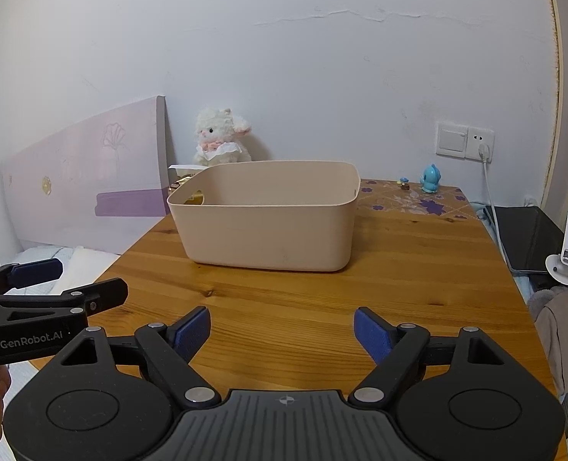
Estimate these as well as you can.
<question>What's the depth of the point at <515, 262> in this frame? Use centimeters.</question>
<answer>Close to 45.8 centimeters.</answer>
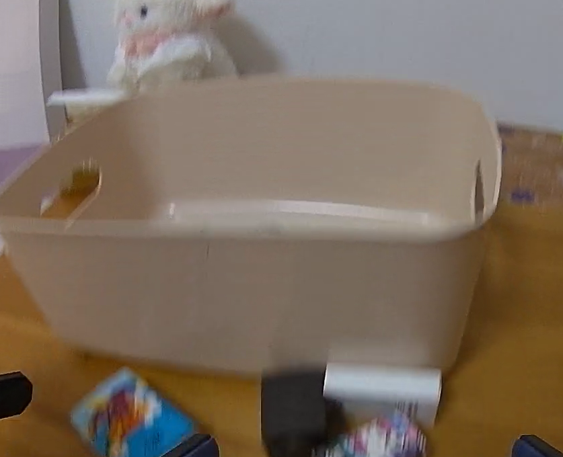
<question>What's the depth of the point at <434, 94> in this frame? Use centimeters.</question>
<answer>Close to 34.8 centimeters.</answer>
